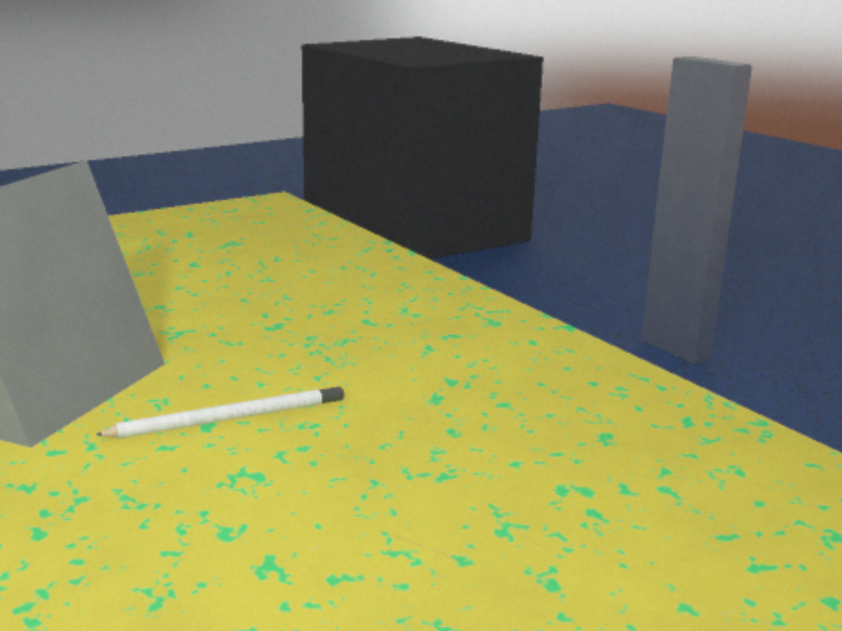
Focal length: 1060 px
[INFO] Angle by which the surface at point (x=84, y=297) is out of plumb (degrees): 20
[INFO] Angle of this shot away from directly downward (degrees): 70
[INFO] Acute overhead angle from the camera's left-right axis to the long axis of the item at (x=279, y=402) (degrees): 26
